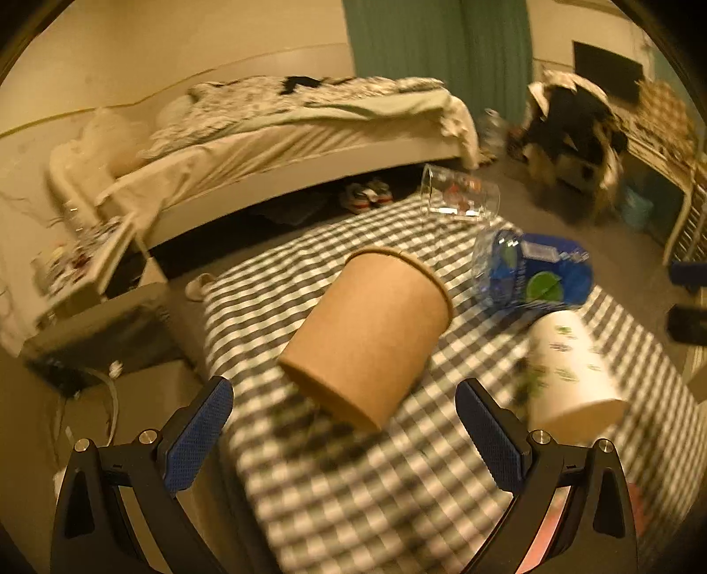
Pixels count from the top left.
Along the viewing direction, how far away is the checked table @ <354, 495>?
Roughly 0.135 m
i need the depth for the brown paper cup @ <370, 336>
Roughly 0.133 m
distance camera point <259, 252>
Roughly 1.273 m
